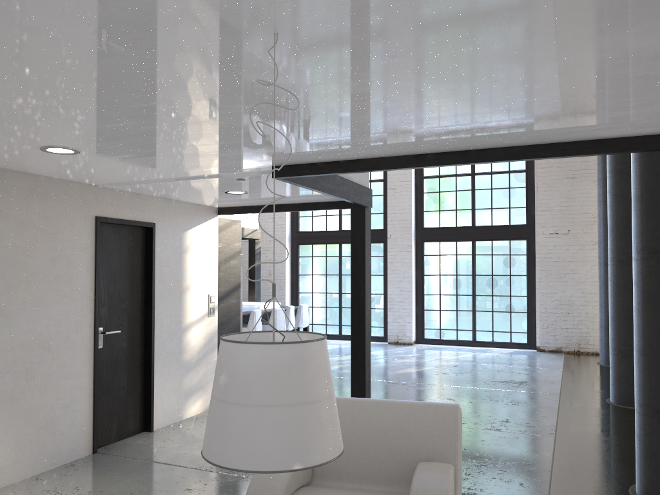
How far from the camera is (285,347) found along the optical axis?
1614 mm

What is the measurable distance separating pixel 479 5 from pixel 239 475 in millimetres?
3766

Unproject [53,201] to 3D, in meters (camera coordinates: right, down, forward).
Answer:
(-2.18, -0.43, 4.50)

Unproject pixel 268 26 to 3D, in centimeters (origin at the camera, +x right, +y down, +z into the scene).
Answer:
(-19, -70, 175)

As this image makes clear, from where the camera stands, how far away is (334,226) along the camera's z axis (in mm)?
13248

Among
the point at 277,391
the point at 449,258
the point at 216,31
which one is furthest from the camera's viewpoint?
the point at 449,258

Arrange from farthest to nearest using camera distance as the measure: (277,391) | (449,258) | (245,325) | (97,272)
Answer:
(449,258) > (245,325) > (97,272) > (277,391)

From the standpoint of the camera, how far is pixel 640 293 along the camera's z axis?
3.89 m

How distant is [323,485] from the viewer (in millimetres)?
3158

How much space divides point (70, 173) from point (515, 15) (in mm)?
3662

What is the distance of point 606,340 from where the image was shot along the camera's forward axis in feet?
31.0

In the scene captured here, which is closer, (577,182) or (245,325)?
(245,325)

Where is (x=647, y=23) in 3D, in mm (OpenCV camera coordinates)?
(958, -702, 1725)

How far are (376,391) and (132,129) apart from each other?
5.26 meters

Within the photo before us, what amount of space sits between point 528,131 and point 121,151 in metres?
2.40

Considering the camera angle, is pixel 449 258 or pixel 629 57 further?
pixel 449 258

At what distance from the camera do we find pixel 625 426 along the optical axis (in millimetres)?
5703

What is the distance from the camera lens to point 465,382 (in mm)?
7991

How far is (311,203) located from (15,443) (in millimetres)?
3451

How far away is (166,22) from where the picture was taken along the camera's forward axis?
1.72m

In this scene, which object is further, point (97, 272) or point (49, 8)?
point (97, 272)

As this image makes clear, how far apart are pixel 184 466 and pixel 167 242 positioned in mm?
2243

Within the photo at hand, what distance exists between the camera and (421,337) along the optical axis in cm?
1232
